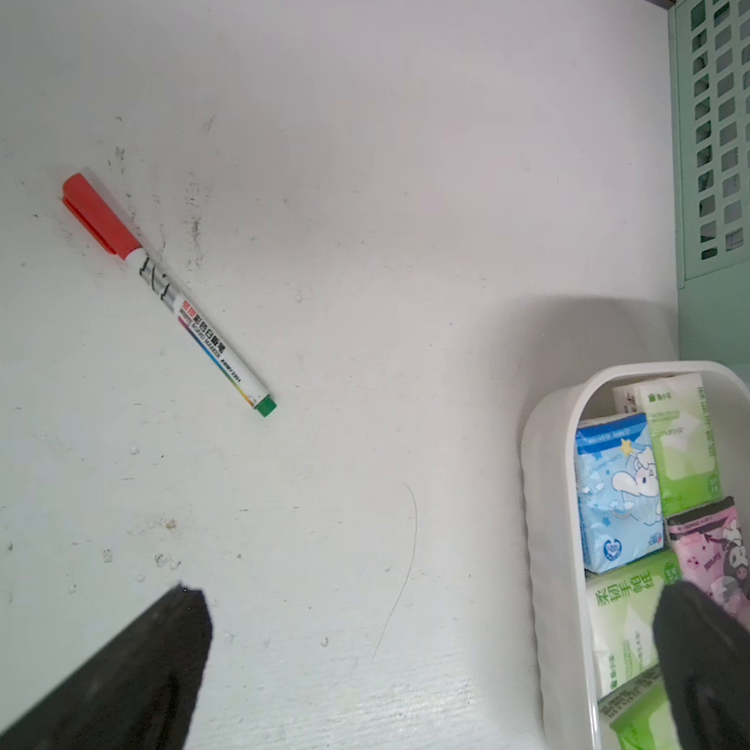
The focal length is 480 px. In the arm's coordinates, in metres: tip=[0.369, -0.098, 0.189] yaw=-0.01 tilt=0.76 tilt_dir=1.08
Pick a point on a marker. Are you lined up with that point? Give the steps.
Marker: pixel (165, 294)
Going straight down, the gripper lands at: (302, 497)
Gap right in the image ~ -0.073 m
Gap up in the image ~ 0.097 m
Image right, in the arm's axes = (cos(yaw), sin(yaw)) = (cos(-0.01), sin(-0.01)) = (1.000, -0.010)
Image up, in the arm's axes = (-sin(yaw), cos(yaw)) = (0.010, 1.000)
Move = gap right * image right + gap up * image up = -0.073 * (1.000, -0.010) + 0.097 * (0.010, 1.000) = (-0.072, 0.098) m
New position = tip + move = (0.369, -0.098) + (-0.072, 0.098) = (0.297, 0.000) m
Distance to move = sqrt((-0.072)**2 + 0.098**2) = 0.122 m
Lined up (within 0.02 m)? 0.122 >= 0.02, so no
